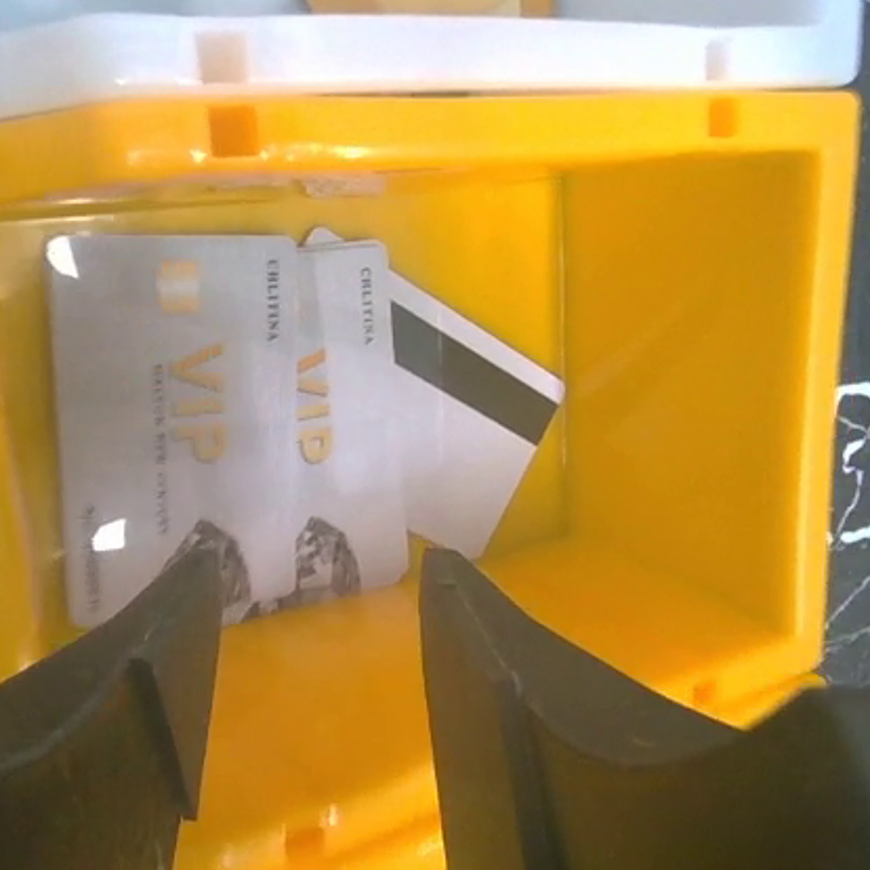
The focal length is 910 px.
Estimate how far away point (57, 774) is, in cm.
6.6
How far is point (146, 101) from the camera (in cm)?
11.8
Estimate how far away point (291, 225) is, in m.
0.207
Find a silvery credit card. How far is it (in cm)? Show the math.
Pixel: (171, 303)
Edges: (57, 430), (295, 430)
Span in pixels = 295 − 57 = 238 px
Actual span ≈ 5.4 cm
Depth = focal length × actual span ÷ span in pixels = 910 × 5.4 ÷ 238 = 20.6 cm
